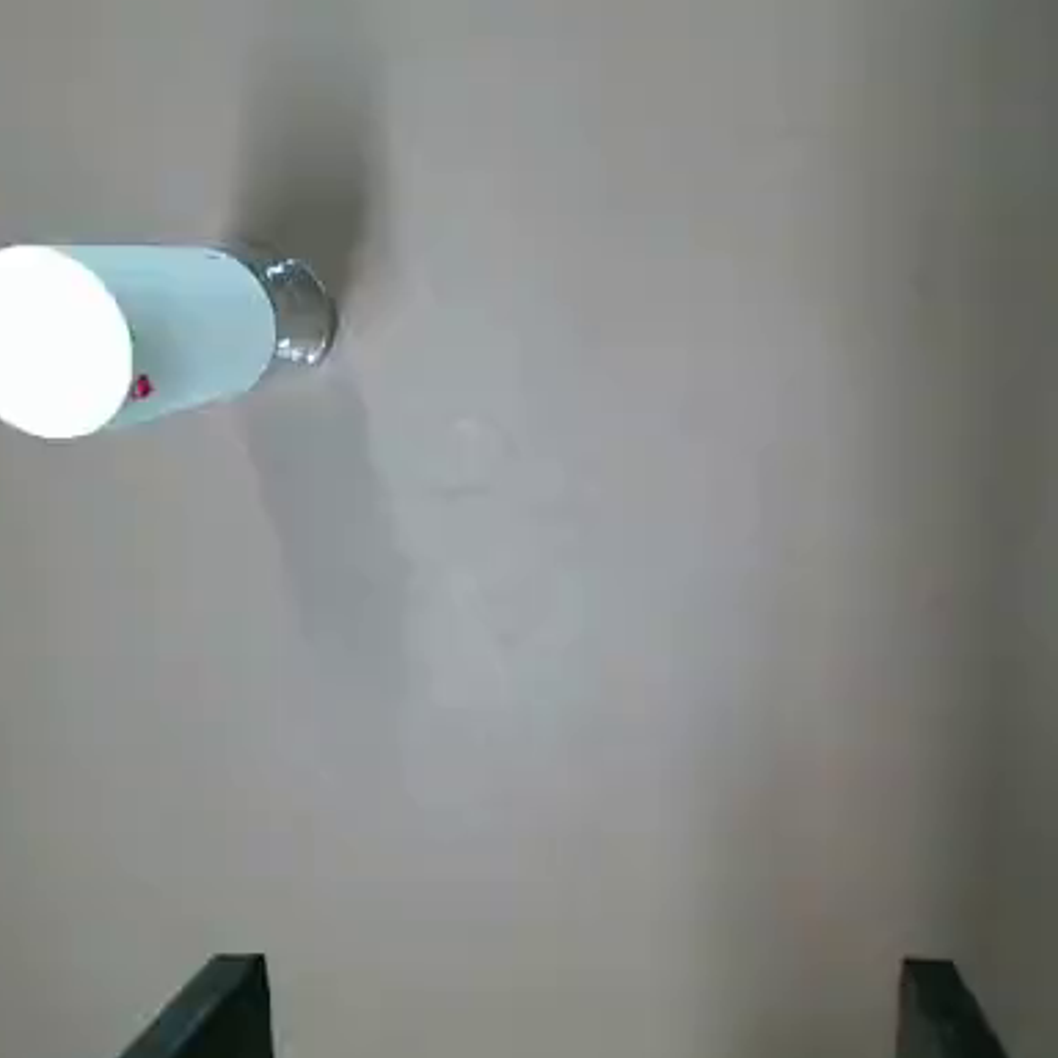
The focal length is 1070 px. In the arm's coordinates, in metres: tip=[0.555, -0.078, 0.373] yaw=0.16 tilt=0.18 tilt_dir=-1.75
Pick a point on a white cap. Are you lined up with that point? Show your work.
White cap: at (42, 334)
Spot straight below the gripper: (692, 502)
Gap right in the picture ≈ -0.197 m
Gap up in the picture ≈ 0.086 m
Picture right, in the arm's axes = (cos(yaw), sin(yaw)) = (cos(0.16), sin(0.16)) = (0.987, 0.159)
Picture up, in the arm's axes = (-sin(yaw), cos(yaw)) = (-0.159, 0.987)
Move = gap right × picture right + gap up × picture up = -0.197 × (0.987, 0.159) + 0.086 × (-0.159, 0.987) = (-0.208, 0.054) m
Target = tip + move = (0.555, -0.078) + (-0.208, 0.054) = (0.347, -0.024) m
Length of the move = √((-0.208)² + 0.054²) = 0.215 m
Lined up (within 0.02 m)? 0.215 ≥ 0.02, so no
